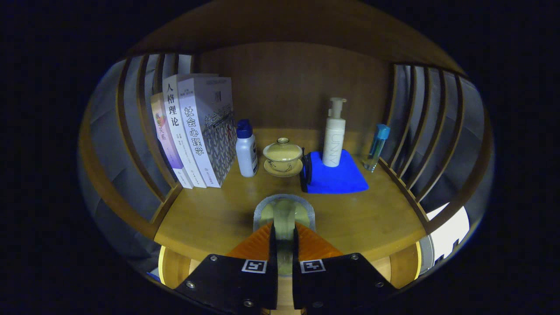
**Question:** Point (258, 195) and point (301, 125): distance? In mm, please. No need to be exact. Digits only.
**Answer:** 227

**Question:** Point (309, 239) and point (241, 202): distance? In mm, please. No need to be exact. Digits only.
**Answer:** 181

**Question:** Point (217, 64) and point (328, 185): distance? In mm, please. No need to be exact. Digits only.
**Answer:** 421

